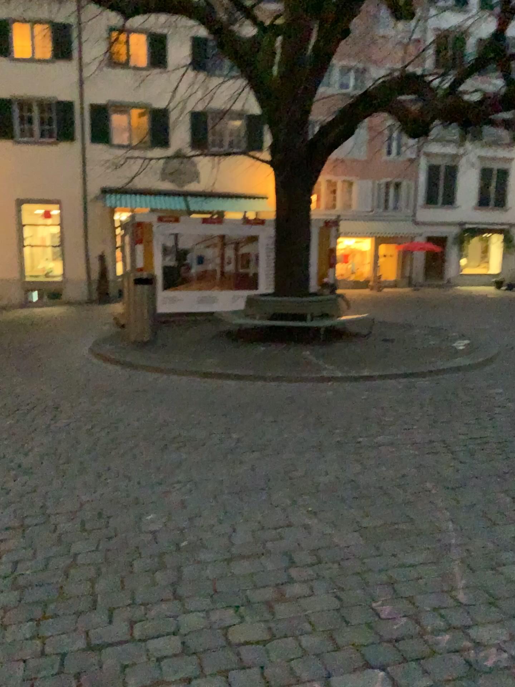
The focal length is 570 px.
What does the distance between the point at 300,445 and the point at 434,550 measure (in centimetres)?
174

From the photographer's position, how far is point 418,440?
15.0ft

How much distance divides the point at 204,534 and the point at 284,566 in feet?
1.69

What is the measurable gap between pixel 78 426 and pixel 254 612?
294 cm

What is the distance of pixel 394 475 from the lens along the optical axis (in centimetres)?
383

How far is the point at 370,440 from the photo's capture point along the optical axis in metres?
4.60

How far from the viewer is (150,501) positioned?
339 centimetres

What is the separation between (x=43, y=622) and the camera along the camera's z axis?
225 centimetres

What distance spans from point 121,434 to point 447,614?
3.03 metres

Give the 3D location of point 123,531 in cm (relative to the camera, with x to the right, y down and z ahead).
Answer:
(-70, 103, 301)

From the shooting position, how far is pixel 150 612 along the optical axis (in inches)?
91.3

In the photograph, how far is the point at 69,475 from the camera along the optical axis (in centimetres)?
379

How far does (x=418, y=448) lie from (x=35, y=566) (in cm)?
286

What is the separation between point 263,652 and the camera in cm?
209

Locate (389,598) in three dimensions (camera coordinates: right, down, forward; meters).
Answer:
(0.56, 1.12, 2.42)

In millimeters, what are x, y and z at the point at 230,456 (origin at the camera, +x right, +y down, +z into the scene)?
(-191, 891, 4223)

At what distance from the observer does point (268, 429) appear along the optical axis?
490 cm
